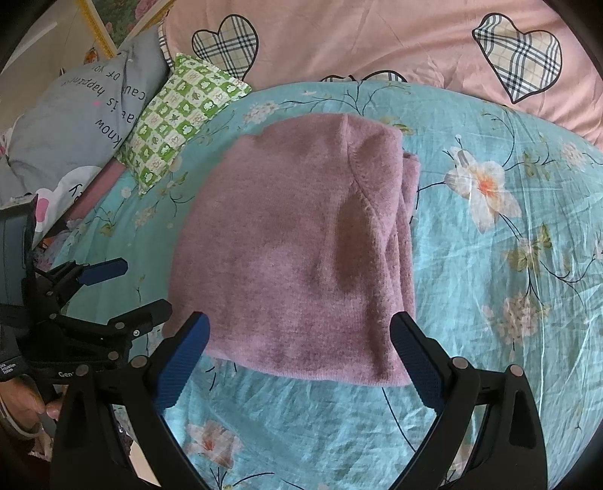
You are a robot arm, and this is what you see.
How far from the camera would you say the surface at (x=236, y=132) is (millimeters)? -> 390 mm, roughly.
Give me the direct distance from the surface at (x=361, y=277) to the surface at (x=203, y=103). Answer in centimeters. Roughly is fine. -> Roughly 52 cm.
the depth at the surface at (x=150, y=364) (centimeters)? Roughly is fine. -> The surface at (x=150, y=364) sits about 6 cm away.
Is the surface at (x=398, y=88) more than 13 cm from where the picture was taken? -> yes
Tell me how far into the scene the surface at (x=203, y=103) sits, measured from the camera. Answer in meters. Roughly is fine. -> About 0.43 m from the camera.
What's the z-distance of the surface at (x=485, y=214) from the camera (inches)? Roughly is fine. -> Close to 8 in.
